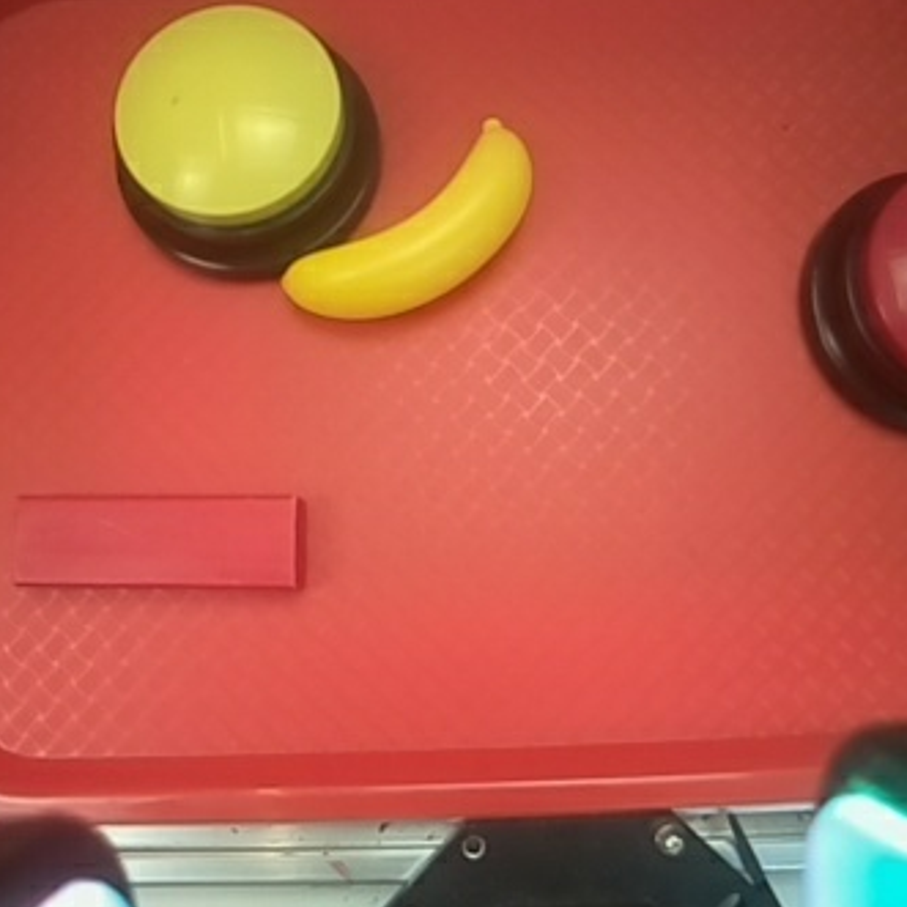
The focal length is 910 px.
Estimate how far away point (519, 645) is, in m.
0.291
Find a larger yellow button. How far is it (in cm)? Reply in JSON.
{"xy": [239, 130], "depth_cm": 27.1}
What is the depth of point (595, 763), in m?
0.284
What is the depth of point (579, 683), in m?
0.291
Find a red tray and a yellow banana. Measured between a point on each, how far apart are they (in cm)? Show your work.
Red tray: pixel (560, 675), depth ≈ 29.1 cm
Yellow banana: pixel (420, 231), depth ≈ 28.7 cm
Difference across the image ≈ 14.9 cm
Depth difference = 29.1 − 28.7 = 0.4 cm
Total distance = √(difference across the image² + depth difference²) = √(14.9² + 0.4²) = 14.9 cm
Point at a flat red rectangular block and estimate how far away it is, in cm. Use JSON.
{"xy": [163, 541], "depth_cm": 28.2}
